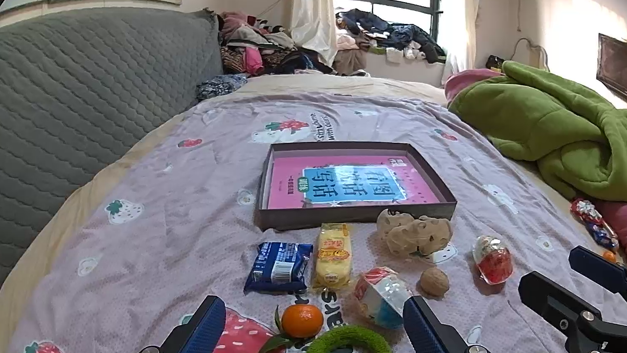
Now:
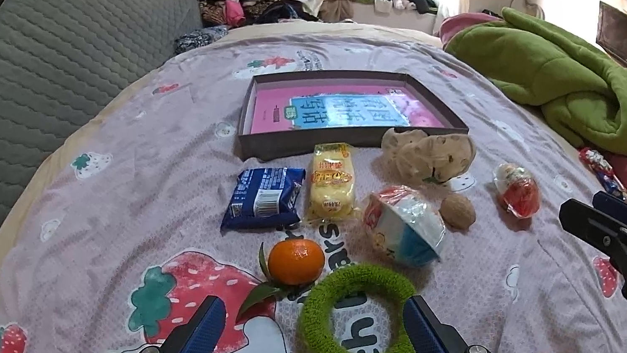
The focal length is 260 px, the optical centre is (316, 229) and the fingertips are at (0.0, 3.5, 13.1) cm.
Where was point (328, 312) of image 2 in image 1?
out of view
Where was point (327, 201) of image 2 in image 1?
[328, 275]
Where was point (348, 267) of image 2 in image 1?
[340, 327]
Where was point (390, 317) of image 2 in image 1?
out of view
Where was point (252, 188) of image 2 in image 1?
[270, 259]
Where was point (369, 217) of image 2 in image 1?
[358, 291]
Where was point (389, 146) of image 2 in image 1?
[383, 224]
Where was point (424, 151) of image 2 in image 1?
[410, 232]
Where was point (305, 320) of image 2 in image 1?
out of view
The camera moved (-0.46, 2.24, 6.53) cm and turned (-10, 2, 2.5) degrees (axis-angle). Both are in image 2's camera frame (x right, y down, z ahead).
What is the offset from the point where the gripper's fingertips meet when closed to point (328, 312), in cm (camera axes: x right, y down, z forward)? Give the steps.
In image 1: out of view, so can't triangulate
Depth by eye ≈ 15.3 cm
Right of the camera ≈ 0.7 cm
Down from the camera ≈ 5.1 cm
From the fingertips = (right, down, depth) - fingertips = (0.7, 5.1, 15.3) - (0.0, 3.5, 13.1) = (0.7, 1.6, 2.2) cm
Would the fingertips close on that exact spot? no
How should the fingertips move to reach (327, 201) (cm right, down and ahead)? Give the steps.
In image 1: (328, 275)
Lens distortion: small
Without the rotation = (328, 275) rotated by (10, -2, -2.5) degrees = (320, 229)
Parallax in y = 229 - 201 = 28 px
Pixels from centre = 229 - 229 = 0 px
Depth = (focal length × move down - pixels from centre × move ahead) / parallax = (260 × 2.24 - 0 × 6.53) / 28 = (582.4 - 0) / 28 = 582.4 / 28 = 20.8 cm
Right of the camera = (x - centre x) × depth / focal length = (327 - 316) × 20.8 / 260 = 0.9 cm
Down from the camera = (y - centre y) × depth / focal length = (201 - 229) × 20.8 / 260 = -2.2 cm
From the fingertips = (right, down, depth) - fingertips = (0.9, -2.2, 20.8) - (0.0, 3.5, 13.1) = (0.9, -5.7, 7.7) cm
Would the fingertips close on that exact spot? no
